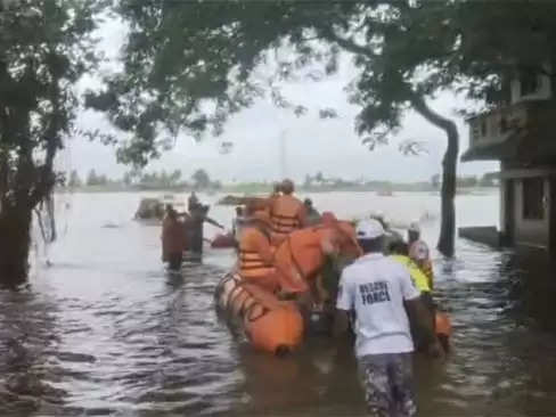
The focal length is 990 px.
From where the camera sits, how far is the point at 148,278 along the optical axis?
2059 cm

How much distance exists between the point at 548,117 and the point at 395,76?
1101cm

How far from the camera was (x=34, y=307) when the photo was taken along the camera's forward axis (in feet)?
51.2

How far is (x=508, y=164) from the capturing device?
29408mm

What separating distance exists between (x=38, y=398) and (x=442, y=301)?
28.2 ft

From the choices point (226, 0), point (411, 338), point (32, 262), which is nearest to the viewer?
point (411, 338)

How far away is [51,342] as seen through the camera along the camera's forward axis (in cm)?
1192

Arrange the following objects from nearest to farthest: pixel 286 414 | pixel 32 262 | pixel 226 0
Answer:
pixel 286 414 → pixel 226 0 → pixel 32 262

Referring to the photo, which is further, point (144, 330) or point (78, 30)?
point (78, 30)

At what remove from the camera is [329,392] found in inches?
351

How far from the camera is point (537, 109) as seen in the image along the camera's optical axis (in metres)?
24.7

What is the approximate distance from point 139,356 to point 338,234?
2585 millimetres

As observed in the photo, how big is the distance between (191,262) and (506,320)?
12.0 metres

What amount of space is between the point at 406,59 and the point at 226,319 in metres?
4.03

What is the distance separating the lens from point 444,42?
38.0 feet

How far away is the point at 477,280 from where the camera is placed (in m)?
19.2

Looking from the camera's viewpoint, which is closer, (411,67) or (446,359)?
(446,359)

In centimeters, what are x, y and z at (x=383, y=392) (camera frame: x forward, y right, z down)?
(603, 64, 111)

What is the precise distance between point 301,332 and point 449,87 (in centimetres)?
961

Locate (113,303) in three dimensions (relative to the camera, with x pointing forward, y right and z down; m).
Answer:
(16.06, -2.67, 1.54)

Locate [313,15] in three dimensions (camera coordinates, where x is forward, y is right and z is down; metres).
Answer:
(14.35, 0.52, -2.78)

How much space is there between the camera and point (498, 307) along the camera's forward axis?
15.1m

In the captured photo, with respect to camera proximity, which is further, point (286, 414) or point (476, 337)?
point (476, 337)
